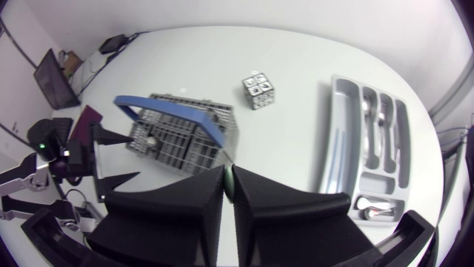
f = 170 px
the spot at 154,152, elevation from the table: 11.7 cm
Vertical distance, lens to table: 38.4 cm
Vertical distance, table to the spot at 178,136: 11.9 cm
